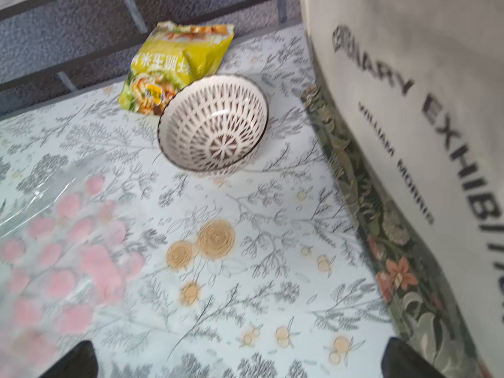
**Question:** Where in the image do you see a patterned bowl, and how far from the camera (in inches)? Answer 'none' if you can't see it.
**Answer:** (x=213, y=127), 13 inches

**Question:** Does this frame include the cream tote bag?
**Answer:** yes

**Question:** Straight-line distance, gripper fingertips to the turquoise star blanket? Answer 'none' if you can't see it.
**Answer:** none

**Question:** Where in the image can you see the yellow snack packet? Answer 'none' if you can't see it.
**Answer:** (x=172, y=61)

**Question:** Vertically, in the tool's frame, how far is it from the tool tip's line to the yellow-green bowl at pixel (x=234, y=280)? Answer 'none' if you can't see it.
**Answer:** none

